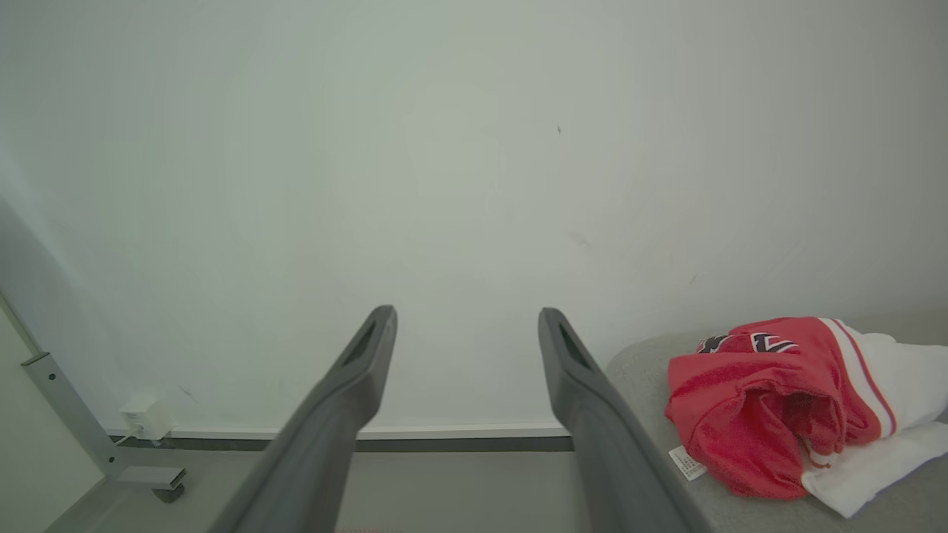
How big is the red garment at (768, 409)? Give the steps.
Real size ≈ 13.1 cm
Edges: (690, 454), (845, 367)
Size in the image = √((845 - 690)² + (454 - 367)²) = 178 px
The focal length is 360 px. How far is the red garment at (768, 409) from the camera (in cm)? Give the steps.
Distance = focal length × real size / size in the image = 360 × 13.1 / 178 = 26.5 cm
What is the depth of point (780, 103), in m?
0.429
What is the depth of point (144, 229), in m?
0.656
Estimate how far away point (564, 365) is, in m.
0.084
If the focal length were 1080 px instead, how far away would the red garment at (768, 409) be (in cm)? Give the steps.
Distance = focal length × real size / size in the image = 1080 × 13.1 / 178 = 79.5 cm
